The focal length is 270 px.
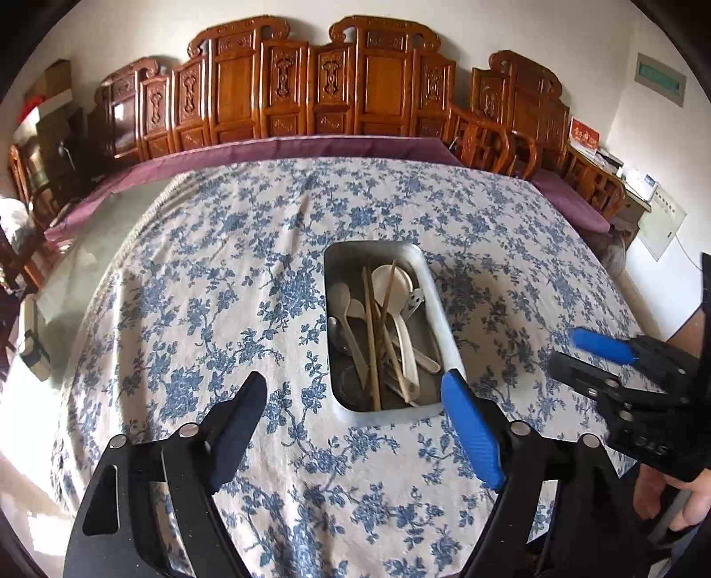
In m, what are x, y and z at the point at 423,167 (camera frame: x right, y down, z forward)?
(0.179, -0.355, 0.640)

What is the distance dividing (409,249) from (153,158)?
153.5cm

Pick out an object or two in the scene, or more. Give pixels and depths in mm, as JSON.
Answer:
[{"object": "floral tablecloth", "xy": [200, 289], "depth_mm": 342}, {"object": "metal tray", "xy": [438, 306], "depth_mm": 285}, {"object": "metal spoon", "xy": [339, 340], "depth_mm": 292}]

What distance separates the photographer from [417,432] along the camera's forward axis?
24.6 cm

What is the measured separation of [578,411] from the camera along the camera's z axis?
25.1cm

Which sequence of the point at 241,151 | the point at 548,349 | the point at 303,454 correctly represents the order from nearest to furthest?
the point at 303,454 → the point at 548,349 → the point at 241,151

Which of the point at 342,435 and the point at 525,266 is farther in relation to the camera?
the point at 525,266

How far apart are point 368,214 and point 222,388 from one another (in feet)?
1.210

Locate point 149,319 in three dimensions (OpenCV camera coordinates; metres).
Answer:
(-0.288, 0.024, 0.304)

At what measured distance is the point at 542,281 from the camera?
1.307ft

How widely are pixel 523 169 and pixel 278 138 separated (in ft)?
3.419

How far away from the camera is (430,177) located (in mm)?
602

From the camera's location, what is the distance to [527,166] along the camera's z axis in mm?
750

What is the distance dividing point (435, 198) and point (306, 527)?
1.932 feet

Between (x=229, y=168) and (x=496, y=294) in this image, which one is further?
(x=229, y=168)

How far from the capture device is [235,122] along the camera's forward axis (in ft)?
3.327

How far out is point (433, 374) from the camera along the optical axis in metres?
0.286

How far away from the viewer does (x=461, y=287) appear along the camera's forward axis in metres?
0.373
